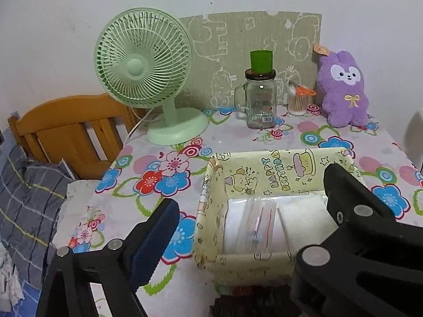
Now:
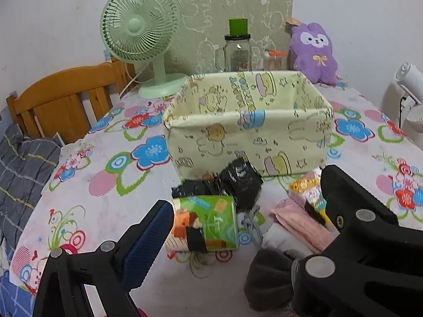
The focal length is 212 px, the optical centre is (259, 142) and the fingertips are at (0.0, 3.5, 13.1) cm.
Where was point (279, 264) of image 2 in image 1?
out of view
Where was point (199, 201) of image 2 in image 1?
out of view
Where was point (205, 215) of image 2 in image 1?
out of view
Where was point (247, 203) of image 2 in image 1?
out of view
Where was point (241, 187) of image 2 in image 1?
[282, 308]
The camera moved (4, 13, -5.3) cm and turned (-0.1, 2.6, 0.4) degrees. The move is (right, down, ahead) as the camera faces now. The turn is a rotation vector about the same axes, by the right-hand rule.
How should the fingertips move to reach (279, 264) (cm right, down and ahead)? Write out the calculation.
Same point in image 1: out of view, so can't triangulate
Estimated depth ≈ 15.0 cm
Right of the camera ≈ 1.6 cm
Down from the camera ≈ 9.9 cm
Offset = (right, down, depth) - fingertips = (1.6, 9.9, 15.0) - (0.0, 3.5, 13.1) = (1.6, 6.4, 1.9) cm
Between the fingers? no
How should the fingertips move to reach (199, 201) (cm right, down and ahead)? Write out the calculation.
Same point in image 1: out of view, so can't triangulate
Estimated depth ≈ 20.0 cm
Right of the camera ≈ -6.0 cm
Down from the camera ≈ 6.0 cm
Offset = (right, down, depth) - fingertips = (-6.0, 6.0, 20.0) - (0.0, 3.5, 13.1) = (-6.0, 2.5, 6.9) cm
Between the fingers? no
